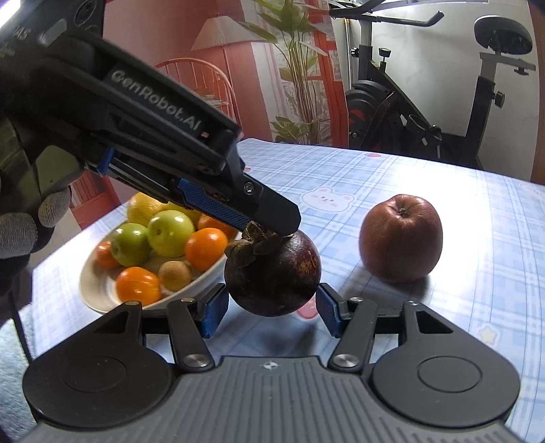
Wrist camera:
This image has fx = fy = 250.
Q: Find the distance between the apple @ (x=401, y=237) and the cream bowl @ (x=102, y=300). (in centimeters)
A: 25.7 cm
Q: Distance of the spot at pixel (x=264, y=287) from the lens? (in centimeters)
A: 11.3 cm
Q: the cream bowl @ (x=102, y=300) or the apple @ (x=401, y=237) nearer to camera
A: The apple
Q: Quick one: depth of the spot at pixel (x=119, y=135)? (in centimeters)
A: 7.5 cm
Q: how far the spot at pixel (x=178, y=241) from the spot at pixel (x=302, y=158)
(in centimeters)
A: 28.0 cm
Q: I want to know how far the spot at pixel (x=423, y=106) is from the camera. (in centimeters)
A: 99.0 cm
